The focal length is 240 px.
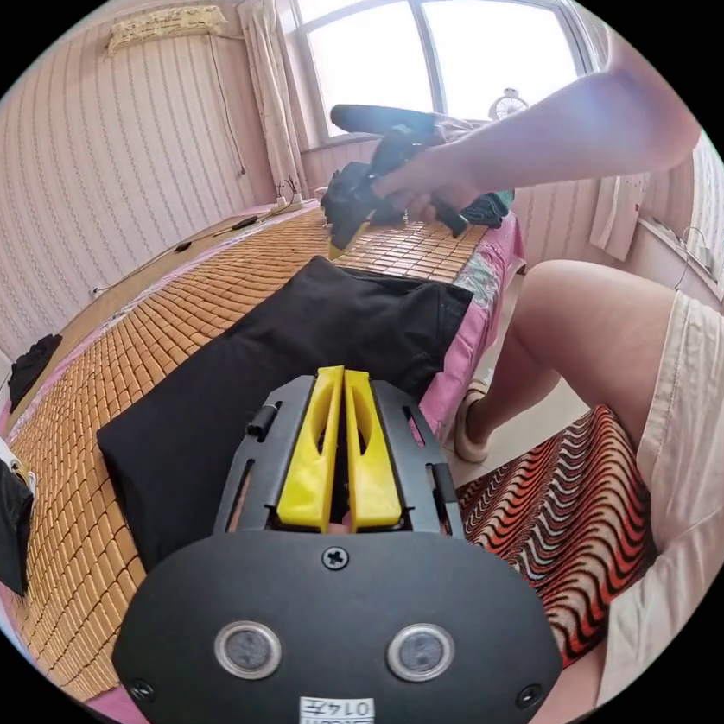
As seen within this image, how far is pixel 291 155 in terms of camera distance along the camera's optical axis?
65.27 inches

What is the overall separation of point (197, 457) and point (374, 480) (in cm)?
21.1

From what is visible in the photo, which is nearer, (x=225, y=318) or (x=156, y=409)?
(x=156, y=409)

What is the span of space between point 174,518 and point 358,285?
388 millimetres

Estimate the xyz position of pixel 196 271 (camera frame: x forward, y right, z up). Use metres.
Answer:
(0.703, -0.581, 0.324)

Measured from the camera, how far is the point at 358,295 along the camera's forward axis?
35.5 centimetres

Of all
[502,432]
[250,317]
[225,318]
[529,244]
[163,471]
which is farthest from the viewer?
[529,244]

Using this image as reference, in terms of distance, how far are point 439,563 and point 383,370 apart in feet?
0.723

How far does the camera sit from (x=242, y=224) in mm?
1161

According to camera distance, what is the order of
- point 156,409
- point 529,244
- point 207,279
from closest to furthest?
1. point 156,409
2. point 207,279
3. point 529,244

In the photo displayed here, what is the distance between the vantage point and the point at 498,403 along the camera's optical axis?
0.559 metres

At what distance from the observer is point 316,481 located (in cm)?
6.7

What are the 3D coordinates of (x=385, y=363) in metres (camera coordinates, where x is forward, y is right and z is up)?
(0.265, 0.026, -0.001)

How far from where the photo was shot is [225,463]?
0.187 m

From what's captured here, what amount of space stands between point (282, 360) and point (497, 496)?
388 mm

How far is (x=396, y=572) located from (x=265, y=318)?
362 millimetres

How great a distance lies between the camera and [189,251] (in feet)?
3.432

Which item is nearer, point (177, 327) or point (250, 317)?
point (250, 317)

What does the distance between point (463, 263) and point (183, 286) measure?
0.796 meters

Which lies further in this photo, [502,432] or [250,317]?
[502,432]

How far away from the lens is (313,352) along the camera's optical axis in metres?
0.274

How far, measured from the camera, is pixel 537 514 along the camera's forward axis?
195 millimetres

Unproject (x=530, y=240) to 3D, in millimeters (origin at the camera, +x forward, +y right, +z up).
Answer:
(1305, 1154, 818)
